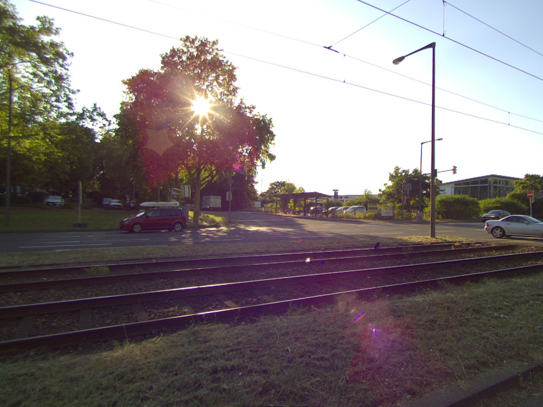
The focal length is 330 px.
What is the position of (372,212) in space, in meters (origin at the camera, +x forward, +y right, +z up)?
(43.70, 13.25, -1.08)

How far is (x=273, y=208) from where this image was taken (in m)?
65.4

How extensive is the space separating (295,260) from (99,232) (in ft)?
47.4

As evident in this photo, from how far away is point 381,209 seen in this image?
43.9m

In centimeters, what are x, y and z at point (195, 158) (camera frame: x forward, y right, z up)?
(4735, -1071, 606)

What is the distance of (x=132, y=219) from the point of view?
71.0 feet

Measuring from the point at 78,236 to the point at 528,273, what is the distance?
710 inches

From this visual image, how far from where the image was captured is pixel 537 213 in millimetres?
61580

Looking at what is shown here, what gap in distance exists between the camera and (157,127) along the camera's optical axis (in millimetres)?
29900

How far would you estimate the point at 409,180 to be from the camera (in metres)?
44.8

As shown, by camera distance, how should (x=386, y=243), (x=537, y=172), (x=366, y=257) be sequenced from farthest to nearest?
(x=537, y=172) > (x=386, y=243) > (x=366, y=257)

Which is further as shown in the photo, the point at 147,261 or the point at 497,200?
the point at 497,200

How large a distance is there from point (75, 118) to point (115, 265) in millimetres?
22425

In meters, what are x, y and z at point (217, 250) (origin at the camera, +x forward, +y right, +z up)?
(10.56, -1.70, -1.44)

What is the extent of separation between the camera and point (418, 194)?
45807 millimetres

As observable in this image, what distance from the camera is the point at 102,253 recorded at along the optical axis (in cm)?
939

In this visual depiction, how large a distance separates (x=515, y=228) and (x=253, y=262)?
16.2m

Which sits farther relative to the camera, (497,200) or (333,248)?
(497,200)

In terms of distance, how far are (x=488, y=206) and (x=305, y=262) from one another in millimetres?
59529

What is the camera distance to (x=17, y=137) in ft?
77.6

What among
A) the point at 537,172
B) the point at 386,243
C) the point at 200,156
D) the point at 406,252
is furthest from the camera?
the point at 537,172

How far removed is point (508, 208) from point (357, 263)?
6252 centimetres

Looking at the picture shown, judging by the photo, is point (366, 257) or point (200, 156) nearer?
point (366, 257)
